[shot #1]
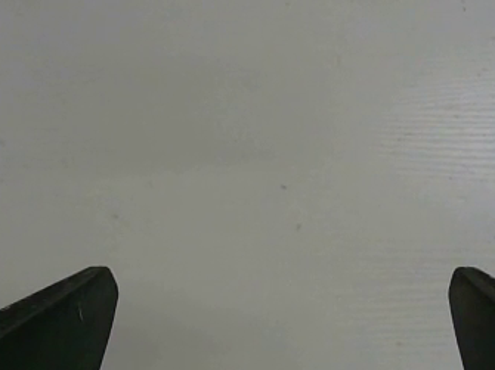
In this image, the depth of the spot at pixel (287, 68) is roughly 33.0 cm.
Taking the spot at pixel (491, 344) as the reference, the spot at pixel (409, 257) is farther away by 20.3 cm.
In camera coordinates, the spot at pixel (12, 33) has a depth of 34.9 cm.
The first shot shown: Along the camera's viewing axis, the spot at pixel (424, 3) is 32.4 cm out.
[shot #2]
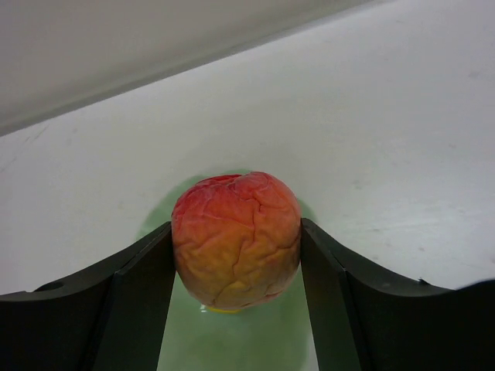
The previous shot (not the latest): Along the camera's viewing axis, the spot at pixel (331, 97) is 32.6 cm out.
